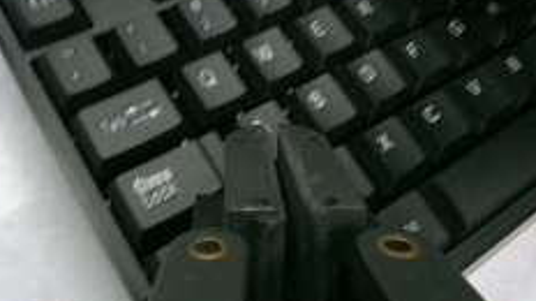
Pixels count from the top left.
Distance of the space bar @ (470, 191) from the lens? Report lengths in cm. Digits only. 13.2
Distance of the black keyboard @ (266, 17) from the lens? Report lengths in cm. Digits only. 14.3
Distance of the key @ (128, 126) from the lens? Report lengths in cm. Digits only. 12.1
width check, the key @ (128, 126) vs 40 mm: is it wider no
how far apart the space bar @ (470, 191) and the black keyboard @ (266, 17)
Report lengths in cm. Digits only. 7.3
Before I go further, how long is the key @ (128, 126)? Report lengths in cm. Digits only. 2.5
